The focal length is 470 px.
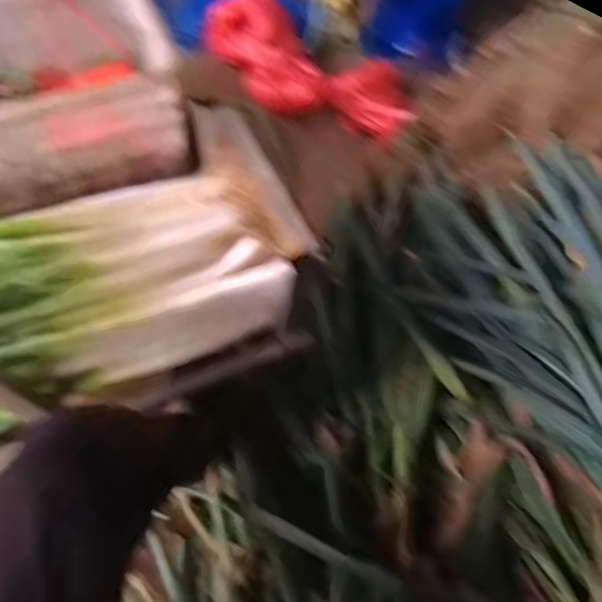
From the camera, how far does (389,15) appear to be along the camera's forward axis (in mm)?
1152

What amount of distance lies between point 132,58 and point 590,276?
3.108 ft

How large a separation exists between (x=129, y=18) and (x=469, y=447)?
0.990 m

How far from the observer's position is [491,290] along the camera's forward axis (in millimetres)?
727

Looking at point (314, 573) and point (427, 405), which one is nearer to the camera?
point (314, 573)

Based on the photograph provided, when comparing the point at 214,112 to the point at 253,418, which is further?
the point at 253,418

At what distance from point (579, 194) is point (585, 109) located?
0.300 metres

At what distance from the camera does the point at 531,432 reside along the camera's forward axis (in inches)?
27.53

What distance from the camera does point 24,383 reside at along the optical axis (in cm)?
51.5

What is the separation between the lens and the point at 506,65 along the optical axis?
2.887ft

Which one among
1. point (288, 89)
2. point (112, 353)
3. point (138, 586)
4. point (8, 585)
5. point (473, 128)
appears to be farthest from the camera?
point (288, 89)

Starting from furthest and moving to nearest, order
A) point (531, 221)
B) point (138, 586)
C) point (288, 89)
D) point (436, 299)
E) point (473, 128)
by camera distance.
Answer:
1. point (288, 89)
2. point (473, 128)
3. point (436, 299)
4. point (531, 221)
5. point (138, 586)

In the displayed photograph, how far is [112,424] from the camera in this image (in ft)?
1.172

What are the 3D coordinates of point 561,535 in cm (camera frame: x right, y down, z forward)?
(36.5, 32.8, 66.7)

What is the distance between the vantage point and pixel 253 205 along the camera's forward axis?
63.9cm

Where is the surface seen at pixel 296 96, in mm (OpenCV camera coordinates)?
(-11, -475, 1087)

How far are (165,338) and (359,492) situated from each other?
34.3cm

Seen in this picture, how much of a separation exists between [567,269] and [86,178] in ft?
2.574

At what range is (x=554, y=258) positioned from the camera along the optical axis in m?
0.683

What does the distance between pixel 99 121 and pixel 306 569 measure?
734 millimetres

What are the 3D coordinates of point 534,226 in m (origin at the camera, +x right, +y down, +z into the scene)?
(0.345, -0.110, 0.699)

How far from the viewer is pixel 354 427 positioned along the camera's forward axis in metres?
0.736

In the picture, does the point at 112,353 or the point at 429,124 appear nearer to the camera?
the point at 112,353
